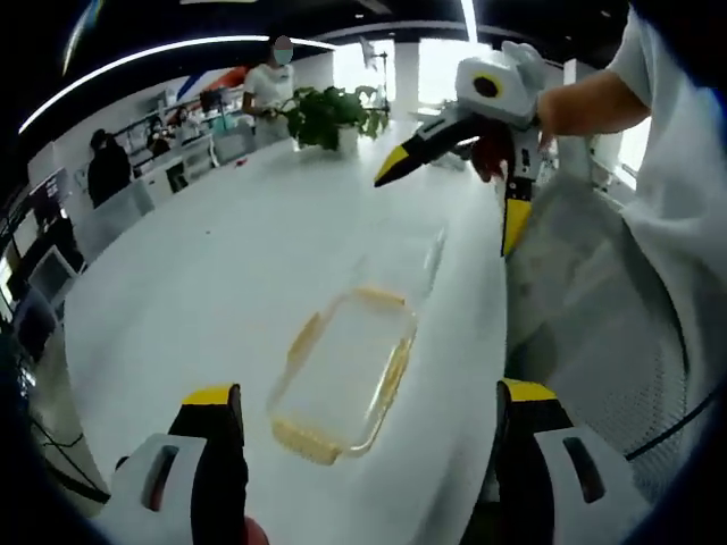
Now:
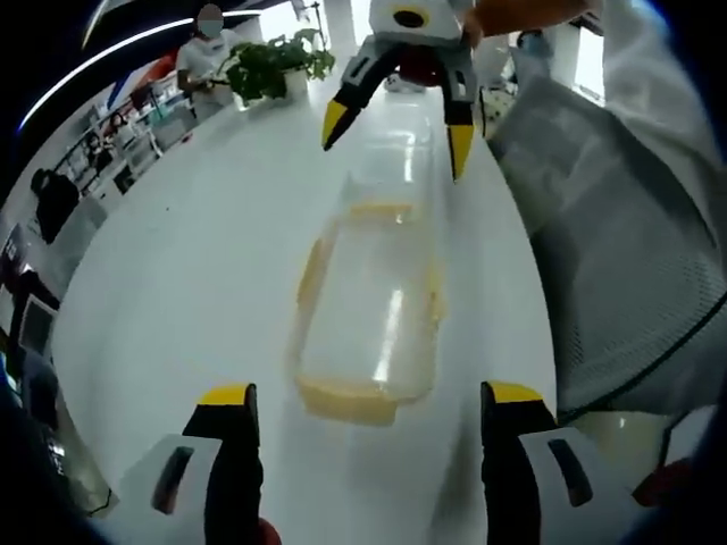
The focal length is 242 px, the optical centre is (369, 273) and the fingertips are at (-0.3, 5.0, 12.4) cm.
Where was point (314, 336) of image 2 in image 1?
[295, 385]
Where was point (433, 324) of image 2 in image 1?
[384, 403]
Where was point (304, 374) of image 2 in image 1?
[279, 410]
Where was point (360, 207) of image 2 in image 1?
[363, 290]
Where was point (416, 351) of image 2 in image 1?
[368, 417]
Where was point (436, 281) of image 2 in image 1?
[398, 372]
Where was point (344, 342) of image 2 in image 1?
[316, 396]
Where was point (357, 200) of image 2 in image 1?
[362, 282]
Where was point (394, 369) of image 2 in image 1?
[347, 426]
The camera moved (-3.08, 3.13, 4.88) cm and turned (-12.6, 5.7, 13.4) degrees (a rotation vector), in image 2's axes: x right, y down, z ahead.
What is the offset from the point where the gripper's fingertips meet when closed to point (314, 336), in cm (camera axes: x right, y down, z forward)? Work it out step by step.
In image 1: (295, 385)
Lens distortion: too large to triangulate
Estimated depth ≈ 18.4 cm
Right of the camera ≈ -4.4 cm
Down from the camera ≈ 5.0 cm
Offset = (right, down, depth) - fingertips = (-4.4, 5.0, 18.4) - (-0.3, 5.0, 12.4) = (-4.1, 0.0, 6.0) cm
Between the fingers? no
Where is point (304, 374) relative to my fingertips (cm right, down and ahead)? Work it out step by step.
In image 1: (279, 410)
Lens distortion: too large to triangulate
Estimated depth ≈ 16.7 cm
Right of the camera ≈ -4.9 cm
Down from the camera ≈ 7.6 cm
Offset = (right, down, depth) - fingertips = (-4.9, 7.6, 16.7) - (-0.3, 5.0, 12.4) = (-4.6, 2.6, 4.3) cm
Between the fingers? no
